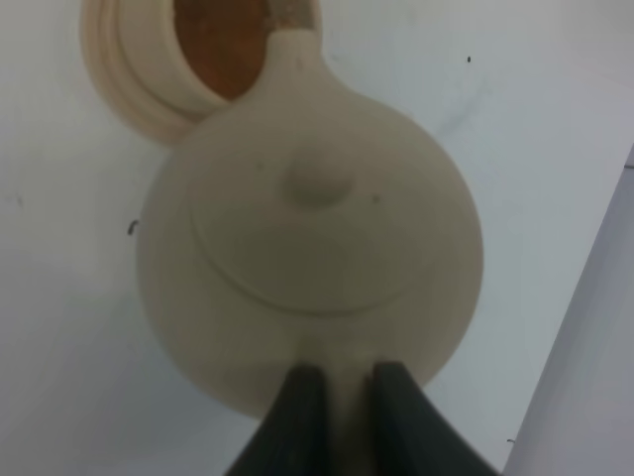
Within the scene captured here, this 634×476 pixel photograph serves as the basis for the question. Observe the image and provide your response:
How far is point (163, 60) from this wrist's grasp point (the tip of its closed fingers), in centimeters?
11.5

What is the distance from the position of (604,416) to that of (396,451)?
412 millimetres

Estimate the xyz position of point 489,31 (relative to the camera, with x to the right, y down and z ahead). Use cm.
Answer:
(9.4, -11.4, 33.6)

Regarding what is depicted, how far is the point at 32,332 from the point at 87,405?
0.123 ft

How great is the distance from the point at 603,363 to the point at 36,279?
398 millimetres

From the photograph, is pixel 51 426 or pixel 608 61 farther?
pixel 608 61

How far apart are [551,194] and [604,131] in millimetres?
75

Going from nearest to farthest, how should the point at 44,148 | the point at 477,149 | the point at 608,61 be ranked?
the point at 44,148 → the point at 477,149 → the point at 608,61

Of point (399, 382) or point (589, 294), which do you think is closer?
point (399, 382)

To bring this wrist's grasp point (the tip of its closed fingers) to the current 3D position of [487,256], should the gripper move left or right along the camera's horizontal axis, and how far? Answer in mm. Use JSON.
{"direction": "right", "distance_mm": 102}

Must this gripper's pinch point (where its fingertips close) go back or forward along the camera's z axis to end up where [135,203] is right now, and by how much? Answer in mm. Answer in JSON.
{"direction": "forward", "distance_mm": 104}

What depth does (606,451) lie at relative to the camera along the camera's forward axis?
0.429 m

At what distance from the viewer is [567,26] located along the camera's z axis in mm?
384

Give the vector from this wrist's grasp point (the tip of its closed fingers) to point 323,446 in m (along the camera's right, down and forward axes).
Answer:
(-0.002, 0.006, -0.016)

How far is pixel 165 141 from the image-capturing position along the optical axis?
225mm

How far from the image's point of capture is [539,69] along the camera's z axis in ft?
1.227

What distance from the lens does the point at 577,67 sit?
15.79 inches

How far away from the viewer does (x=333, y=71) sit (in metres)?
0.273

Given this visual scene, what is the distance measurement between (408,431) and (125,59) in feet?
0.537

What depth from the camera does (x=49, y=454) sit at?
8.79 inches

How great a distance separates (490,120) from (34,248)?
0.256m

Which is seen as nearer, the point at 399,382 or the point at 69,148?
the point at 399,382

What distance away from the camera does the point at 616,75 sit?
1.434 ft

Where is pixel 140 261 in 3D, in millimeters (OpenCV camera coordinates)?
(-66, 8, 223)

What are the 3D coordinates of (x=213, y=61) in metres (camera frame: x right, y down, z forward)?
(-0.040, -0.067, 0.230)

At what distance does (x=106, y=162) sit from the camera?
214 millimetres

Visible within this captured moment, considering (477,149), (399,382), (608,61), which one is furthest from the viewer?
(608,61)
